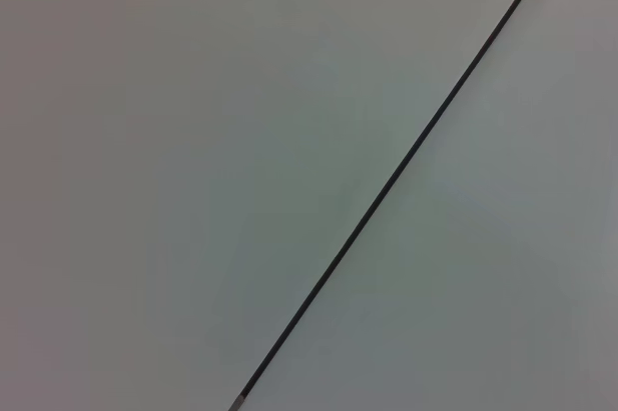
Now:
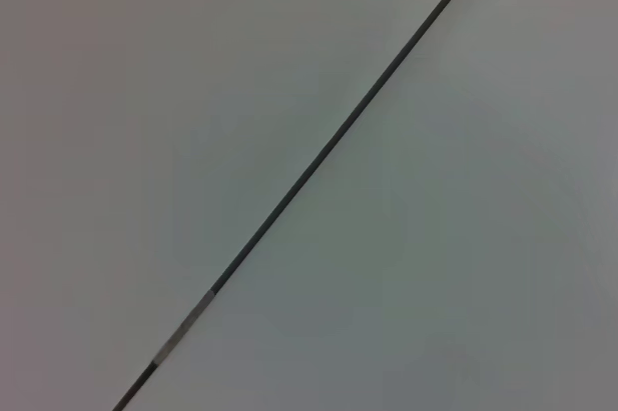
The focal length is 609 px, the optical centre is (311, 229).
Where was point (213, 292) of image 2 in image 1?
[243, 396]
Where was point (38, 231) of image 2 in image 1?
[87, 352]
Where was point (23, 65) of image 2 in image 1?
[73, 209]
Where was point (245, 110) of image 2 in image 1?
[264, 233]
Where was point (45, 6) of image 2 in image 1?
[91, 158]
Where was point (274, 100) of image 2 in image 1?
[288, 222]
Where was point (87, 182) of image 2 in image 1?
[129, 305]
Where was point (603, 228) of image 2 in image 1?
[586, 317]
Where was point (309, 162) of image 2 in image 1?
[321, 274]
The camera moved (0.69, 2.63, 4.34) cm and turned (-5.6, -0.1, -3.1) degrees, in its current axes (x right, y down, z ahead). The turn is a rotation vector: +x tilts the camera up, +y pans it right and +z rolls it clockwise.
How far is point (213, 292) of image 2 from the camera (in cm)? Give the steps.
Same point in image 1: (243, 396)
Lens distortion: small
With the camera's turn undone = (243, 396) rotated by (5.6, 0.1, 3.1) degrees = (238, 330)
Parallax in y = 330 - 292 = 38 px
Pixels from centre = 330 - 229 = 101 px
Depth = (focal length * move down - pixels from centre * move ahead) / parallax = (609 * 2.63 - 101 * 4.34) / 38 = (1601.67 - 438.34) / 38 = 1163.33 / 38 = 30.6 cm
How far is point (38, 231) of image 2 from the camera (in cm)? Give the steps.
Same point in image 1: (87, 352)
Lens distortion: small
With the camera's turn undone = (87, 352) rotated by (5.6, 0.1, 3.1) degrees = (87, 279)
Parallax in x = 87 - 38 = 49 px
Pixels from centre = 87 - 311 = -224 px
Depth = (focal length * move right - pixels from centre * move ahead) / parallax = (609 * 0.69 - (-224) * 4.34) / 49 = (420.21 - (-972.16)) / 49 = 1392.37 / 49 = 28.4 cm
